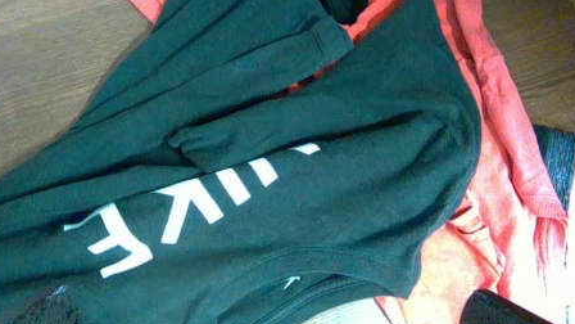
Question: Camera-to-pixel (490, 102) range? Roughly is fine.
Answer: 45 cm.

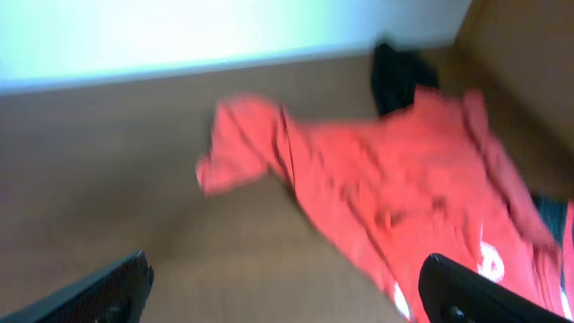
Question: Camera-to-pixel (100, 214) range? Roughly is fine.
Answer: 46 cm.

